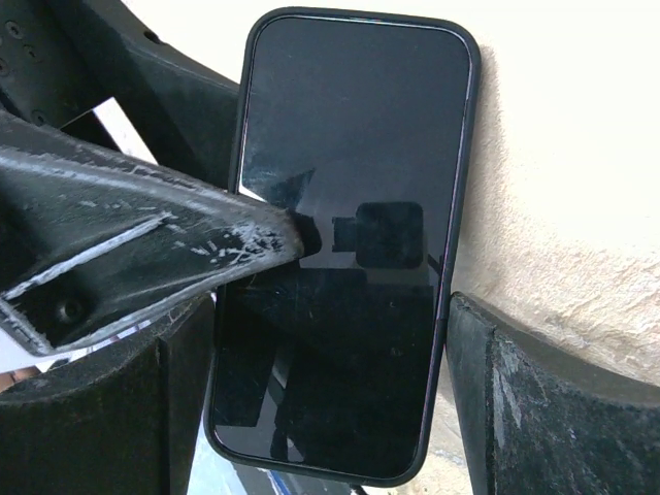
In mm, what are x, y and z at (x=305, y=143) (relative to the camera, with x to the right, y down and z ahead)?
(-7, -32, 138)

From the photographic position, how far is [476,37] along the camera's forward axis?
14.3 cm

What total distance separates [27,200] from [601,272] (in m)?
0.15

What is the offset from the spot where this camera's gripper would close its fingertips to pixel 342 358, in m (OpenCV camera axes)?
(0.004, 0.017, -0.009)

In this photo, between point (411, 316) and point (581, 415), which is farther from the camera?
point (411, 316)

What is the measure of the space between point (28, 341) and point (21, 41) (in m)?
0.10

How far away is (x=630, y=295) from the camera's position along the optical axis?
115mm

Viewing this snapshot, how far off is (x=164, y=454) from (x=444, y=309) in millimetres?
85

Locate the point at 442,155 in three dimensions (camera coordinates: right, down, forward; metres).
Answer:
(0.034, -0.027, 0.133)

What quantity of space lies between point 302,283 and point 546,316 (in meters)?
0.07

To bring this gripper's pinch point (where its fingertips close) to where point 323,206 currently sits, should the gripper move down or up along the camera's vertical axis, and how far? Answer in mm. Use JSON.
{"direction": "up", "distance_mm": 30}

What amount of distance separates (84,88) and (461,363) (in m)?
0.16

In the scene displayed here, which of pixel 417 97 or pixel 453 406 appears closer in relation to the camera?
pixel 417 97

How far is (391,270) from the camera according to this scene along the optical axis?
13.7 cm

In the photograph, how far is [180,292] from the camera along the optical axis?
126 mm

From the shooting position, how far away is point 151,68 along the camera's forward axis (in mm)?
162

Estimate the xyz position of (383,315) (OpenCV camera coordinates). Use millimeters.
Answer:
(16, 21, 138)

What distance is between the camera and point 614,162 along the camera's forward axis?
115mm

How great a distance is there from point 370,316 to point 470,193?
5.4 centimetres

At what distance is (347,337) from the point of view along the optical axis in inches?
5.51

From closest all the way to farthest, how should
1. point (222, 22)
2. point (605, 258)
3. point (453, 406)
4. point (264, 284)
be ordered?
point (605, 258) → point (264, 284) → point (453, 406) → point (222, 22)

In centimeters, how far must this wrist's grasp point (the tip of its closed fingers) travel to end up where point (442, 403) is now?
6.5

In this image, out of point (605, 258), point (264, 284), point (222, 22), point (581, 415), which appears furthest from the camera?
point (222, 22)

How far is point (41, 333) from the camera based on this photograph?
12.6 centimetres

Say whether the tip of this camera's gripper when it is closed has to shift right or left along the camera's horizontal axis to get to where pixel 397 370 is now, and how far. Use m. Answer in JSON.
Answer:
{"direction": "right", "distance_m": 0.021}

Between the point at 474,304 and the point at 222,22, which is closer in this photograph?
the point at 474,304

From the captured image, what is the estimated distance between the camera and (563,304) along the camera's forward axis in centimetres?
12.9
